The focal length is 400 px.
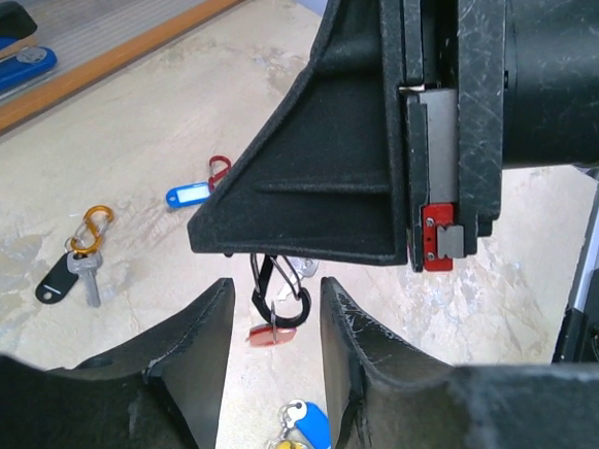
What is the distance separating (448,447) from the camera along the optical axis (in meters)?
0.037

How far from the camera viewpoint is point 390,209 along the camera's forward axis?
0.407ft

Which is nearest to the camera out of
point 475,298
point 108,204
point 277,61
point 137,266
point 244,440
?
point 244,440

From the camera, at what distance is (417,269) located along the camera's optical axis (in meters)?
0.113

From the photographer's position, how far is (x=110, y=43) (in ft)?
1.536

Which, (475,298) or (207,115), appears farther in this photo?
(207,115)

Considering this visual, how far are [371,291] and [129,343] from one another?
0.311m

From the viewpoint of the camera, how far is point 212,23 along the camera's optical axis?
0.533 metres

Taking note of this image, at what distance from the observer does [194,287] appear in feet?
1.129

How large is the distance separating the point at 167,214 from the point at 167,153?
7.3 centimetres

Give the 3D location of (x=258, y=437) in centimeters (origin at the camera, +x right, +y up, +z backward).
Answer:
(-3.0, -15.7, -29.6)

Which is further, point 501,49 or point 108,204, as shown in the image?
point 108,204

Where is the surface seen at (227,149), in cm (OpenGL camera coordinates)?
(-7.7, 8.0, -42.8)

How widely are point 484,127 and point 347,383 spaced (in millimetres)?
67

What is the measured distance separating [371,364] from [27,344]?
318 mm

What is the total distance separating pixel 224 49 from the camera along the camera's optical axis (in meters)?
0.510

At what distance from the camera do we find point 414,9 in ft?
0.322

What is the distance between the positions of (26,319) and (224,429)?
0.173 meters

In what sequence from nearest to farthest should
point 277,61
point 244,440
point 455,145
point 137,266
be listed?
point 455,145, point 244,440, point 137,266, point 277,61

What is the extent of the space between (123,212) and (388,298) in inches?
10.15

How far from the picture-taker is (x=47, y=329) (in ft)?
0.997

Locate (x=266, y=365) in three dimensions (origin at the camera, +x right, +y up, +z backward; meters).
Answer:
(-0.027, -0.113, -0.324)

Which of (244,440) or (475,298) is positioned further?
(475,298)
